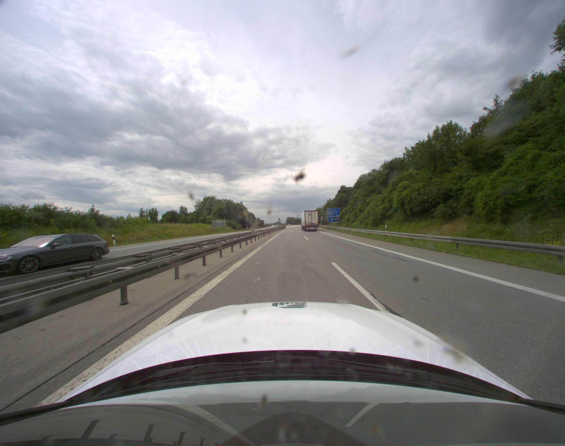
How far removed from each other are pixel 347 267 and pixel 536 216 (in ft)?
41.3

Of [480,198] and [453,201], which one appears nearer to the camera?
[480,198]

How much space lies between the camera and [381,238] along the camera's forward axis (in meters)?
18.2

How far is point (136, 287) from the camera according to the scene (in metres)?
5.56

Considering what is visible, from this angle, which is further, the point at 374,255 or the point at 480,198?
the point at 480,198

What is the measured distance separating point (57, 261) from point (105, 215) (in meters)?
21.3

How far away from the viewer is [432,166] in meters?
23.1

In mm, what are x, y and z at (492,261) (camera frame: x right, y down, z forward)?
(7804, 1487, 8012)

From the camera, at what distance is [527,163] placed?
39.7 ft

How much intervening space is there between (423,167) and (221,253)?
78.0ft

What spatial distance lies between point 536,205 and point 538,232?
2.07 m

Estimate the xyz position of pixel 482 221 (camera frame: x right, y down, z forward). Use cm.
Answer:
(1352, -5, 1455)

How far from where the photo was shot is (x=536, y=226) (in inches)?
437

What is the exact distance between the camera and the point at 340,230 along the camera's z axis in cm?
3425

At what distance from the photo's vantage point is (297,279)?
5852 millimetres

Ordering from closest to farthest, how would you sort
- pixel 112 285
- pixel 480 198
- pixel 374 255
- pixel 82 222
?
1. pixel 112 285
2. pixel 374 255
3. pixel 480 198
4. pixel 82 222

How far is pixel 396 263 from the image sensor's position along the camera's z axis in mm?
7930

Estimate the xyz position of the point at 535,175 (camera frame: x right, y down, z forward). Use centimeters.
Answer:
(1363, -249, 1155)

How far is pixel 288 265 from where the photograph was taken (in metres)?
7.78

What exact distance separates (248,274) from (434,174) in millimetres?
24646

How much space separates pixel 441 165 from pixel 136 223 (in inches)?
1643

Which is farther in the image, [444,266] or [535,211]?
[535,211]

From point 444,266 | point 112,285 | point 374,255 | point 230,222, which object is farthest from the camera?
point 230,222
